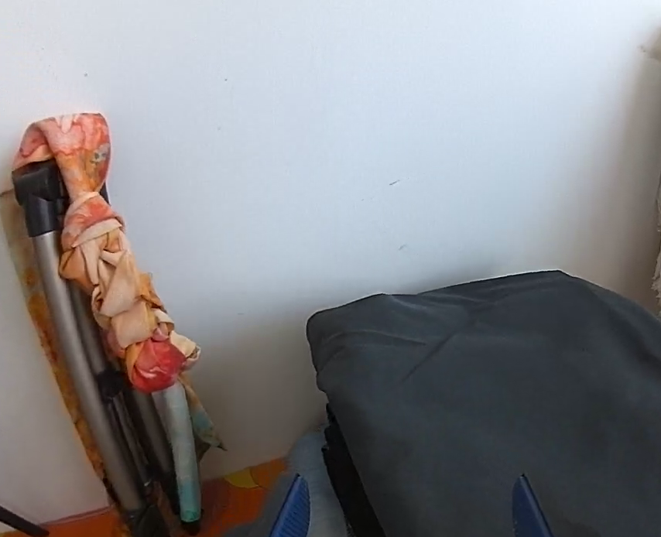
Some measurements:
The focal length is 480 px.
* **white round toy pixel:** Can't see any white round toy
* **depth reading for the white wall located at (344, 78):** 31.9 cm
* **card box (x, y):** Can't see any card box
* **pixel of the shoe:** Shoe not found
